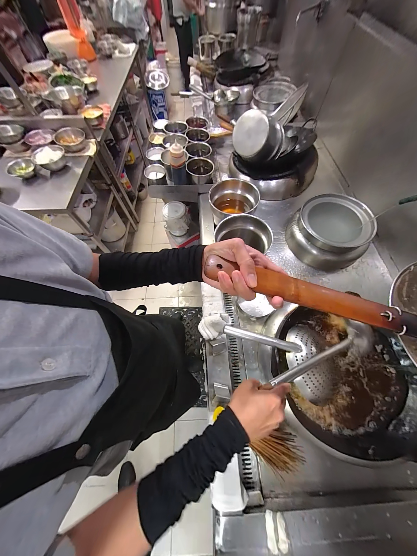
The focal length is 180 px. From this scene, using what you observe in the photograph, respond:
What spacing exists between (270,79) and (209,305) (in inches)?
74.45

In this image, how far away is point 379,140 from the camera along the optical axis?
876 mm

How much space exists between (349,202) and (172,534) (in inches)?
80.37

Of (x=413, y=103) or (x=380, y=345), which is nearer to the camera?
(x=380, y=345)

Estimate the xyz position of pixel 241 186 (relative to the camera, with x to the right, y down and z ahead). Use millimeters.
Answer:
(161, -454, 868)

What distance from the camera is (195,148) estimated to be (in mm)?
1065

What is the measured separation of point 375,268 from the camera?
2.836 ft

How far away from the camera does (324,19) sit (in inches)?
41.48

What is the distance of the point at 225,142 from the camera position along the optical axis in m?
1.280

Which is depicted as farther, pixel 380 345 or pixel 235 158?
pixel 235 158

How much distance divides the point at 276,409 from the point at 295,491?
550 millimetres

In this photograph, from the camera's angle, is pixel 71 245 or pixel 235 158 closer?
pixel 71 245

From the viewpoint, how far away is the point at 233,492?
51.8 cm

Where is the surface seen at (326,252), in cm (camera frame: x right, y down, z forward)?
(55.0, -11.9, 81.9)

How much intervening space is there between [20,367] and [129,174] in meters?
2.483

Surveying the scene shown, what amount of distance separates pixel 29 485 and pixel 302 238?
101.7 centimetres

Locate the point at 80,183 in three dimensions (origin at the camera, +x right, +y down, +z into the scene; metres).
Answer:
(-0.854, -0.627, 1.169)

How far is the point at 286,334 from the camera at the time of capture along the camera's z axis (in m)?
0.583

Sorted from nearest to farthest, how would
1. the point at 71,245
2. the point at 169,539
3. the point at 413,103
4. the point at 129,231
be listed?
the point at 71,245 → the point at 413,103 → the point at 169,539 → the point at 129,231

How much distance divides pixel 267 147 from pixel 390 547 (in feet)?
4.864

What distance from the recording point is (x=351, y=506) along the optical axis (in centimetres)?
50.5

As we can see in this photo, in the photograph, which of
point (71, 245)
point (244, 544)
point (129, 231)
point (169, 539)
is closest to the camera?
point (71, 245)

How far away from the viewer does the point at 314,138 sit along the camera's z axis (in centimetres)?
97.5
